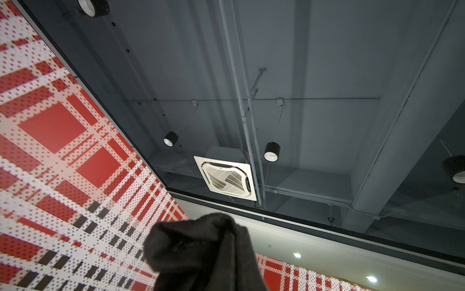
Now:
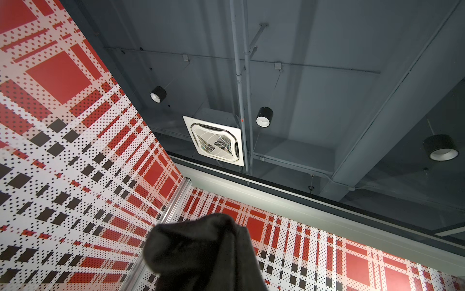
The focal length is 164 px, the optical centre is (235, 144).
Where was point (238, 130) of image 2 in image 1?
[247, 165]
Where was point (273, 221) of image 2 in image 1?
[290, 273]
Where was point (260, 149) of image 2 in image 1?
[272, 181]
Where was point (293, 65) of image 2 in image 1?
[294, 100]
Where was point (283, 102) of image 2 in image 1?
[289, 133]
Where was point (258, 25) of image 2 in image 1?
[257, 70]
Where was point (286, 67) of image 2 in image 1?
[287, 102]
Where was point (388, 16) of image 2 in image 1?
[375, 51]
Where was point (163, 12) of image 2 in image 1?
[174, 68]
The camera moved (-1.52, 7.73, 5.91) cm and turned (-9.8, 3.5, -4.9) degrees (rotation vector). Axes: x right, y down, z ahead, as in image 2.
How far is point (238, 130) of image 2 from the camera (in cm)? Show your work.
Match in image 1: (247, 165)
Lens distortion: small
With the camera's turn undone = (247, 165) rotated by (9.8, -3.5, 4.9) degrees = (236, 137)
Shift in y = 137 - 130 = 7 px, too small to triangulate
Estimated depth ≈ 228.8 cm
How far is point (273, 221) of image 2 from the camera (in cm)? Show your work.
Match in image 1: (290, 273)
Lens distortion: small, but non-square pixels can throw off triangulation
Estimated depth ≈ 66.2 cm
